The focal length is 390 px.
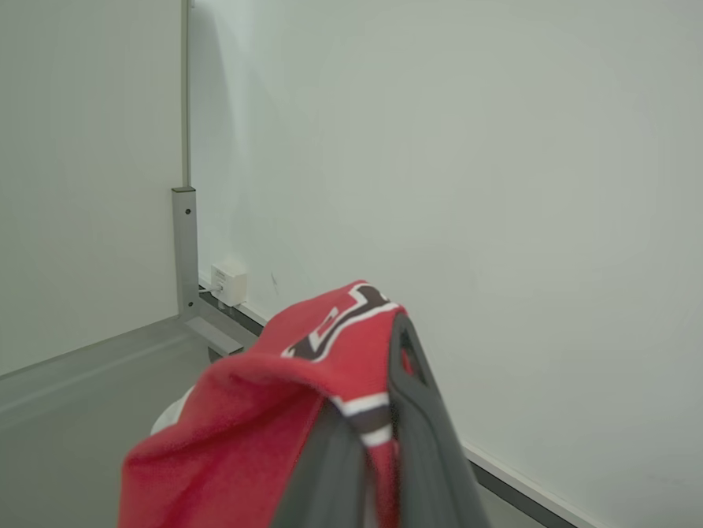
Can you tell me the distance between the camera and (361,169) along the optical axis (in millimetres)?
720

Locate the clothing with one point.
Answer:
(242, 426)

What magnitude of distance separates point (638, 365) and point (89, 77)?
3.097 feet

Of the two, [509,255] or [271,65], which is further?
[271,65]

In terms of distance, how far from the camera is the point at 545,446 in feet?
1.966

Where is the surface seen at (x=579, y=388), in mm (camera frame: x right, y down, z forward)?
(350, 191, 545)

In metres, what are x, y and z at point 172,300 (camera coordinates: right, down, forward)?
(-0.404, 0.084, 0.907)

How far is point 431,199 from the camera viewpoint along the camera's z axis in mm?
642

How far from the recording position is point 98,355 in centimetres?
82.1

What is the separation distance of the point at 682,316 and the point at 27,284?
0.996m

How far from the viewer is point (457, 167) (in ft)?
1.978

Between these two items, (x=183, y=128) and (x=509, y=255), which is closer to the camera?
(x=509, y=255)

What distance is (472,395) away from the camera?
26.39 inches

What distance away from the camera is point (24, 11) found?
0.578m

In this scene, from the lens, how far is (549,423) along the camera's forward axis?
0.588m

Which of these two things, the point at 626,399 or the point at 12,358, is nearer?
the point at 626,399

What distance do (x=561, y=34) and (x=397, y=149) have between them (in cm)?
28.0

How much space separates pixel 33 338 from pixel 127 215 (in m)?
0.271
